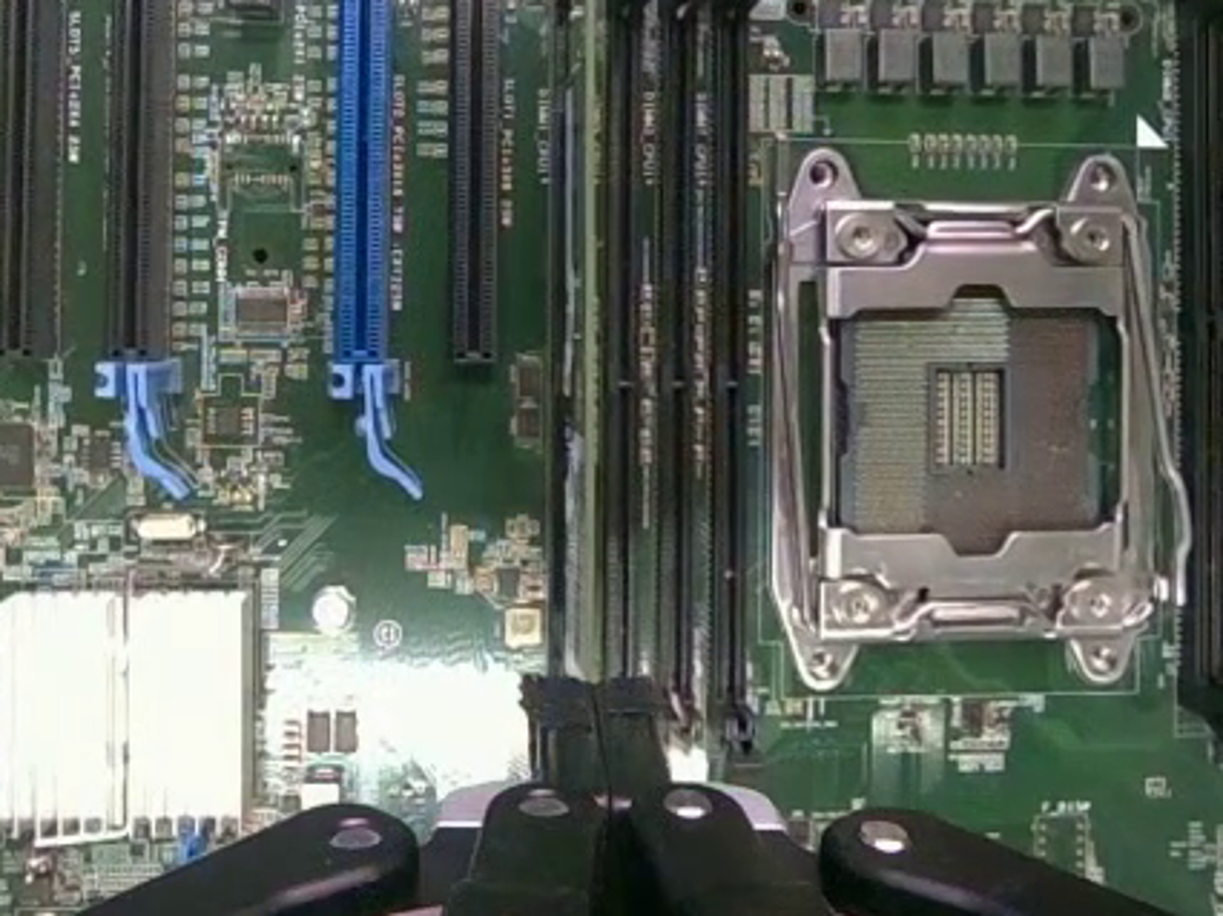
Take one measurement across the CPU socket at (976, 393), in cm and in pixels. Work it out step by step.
True size ≈ 8.3 cm
Edge pixels: (974, 206), (979, 640)
Size in the image = √((979 - 974)² + (640 - 206)²) = 434 px
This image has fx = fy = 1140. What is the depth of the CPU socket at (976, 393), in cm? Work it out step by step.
Depth = focal length · true size / size in the image = 1140 · 8.3 / 434 = 21.8 cm
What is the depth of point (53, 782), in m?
0.200
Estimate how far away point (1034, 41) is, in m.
0.220
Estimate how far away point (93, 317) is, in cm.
21.1
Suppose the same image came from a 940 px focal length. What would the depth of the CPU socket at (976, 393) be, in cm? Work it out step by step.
Depth = focal length · true size / size in the image = 940 · 8.3 / 434 = 18.0 cm
